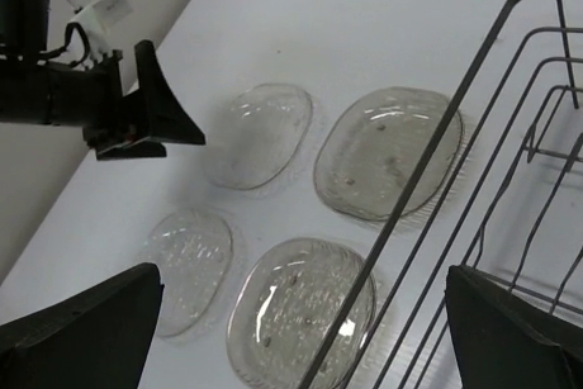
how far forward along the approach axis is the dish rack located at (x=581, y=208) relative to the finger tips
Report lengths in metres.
0.163 metres
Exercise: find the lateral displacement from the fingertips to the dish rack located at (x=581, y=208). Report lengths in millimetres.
right: 202 millimetres
